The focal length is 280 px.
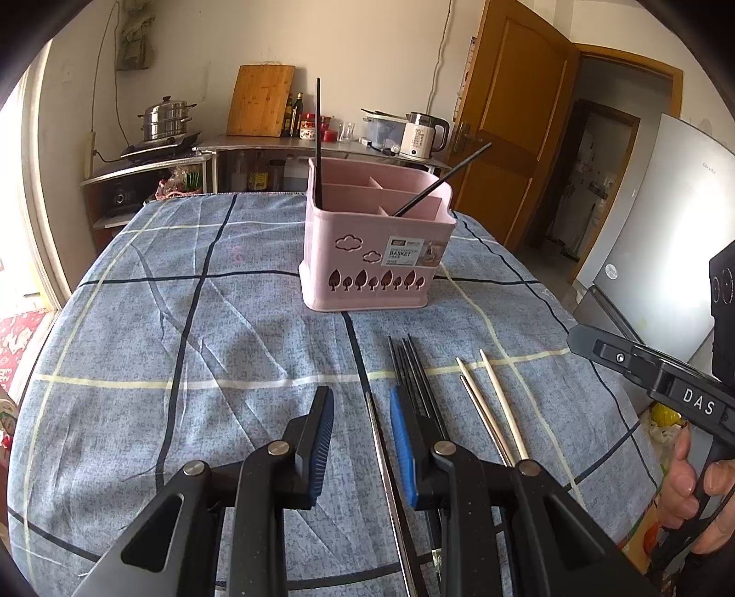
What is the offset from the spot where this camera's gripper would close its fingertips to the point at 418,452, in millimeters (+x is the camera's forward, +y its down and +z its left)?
(-53, 5, -17)

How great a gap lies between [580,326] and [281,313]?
0.845 feet

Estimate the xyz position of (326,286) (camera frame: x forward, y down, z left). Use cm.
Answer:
(28.6, -3.5, 3.9)

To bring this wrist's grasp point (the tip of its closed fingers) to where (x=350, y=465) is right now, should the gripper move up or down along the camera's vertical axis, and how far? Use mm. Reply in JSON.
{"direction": "down", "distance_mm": 68}

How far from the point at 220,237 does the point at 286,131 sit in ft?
4.212

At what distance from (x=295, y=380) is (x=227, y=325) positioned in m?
0.092

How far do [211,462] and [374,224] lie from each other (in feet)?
0.774

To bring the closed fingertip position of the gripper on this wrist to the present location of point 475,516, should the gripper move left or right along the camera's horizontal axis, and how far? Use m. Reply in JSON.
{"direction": "right", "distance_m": 0.026}

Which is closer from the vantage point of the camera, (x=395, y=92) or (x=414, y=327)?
(x=414, y=327)

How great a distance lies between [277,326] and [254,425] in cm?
10.5

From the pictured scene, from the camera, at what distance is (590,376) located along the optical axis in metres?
0.294

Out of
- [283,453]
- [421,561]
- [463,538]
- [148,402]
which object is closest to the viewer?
[463,538]

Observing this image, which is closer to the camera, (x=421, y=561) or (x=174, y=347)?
(x=421, y=561)

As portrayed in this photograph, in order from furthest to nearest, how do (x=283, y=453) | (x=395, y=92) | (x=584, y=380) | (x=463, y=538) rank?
(x=395, y=92), (x=584, y=380), (x=283, y=453), (x=463, y=538)

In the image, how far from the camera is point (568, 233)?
291.1cm

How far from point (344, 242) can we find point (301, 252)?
13.8 cm

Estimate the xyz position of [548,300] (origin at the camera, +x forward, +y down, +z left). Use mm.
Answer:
(418, -37, -322)

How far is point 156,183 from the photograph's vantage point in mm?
979

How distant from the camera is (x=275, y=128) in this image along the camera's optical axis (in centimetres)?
120.4

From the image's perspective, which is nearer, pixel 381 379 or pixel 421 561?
pixel 421 561

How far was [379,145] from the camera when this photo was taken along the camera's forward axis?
128.4 cm

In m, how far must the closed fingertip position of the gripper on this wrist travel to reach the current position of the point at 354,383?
0.108

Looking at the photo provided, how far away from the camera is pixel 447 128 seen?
106.5 centimetres

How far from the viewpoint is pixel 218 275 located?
30.6 centimetres

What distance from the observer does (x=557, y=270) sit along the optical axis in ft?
8.484

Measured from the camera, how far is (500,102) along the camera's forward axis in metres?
1.048

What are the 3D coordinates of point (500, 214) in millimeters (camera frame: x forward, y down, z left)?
(1592, -695, -884)
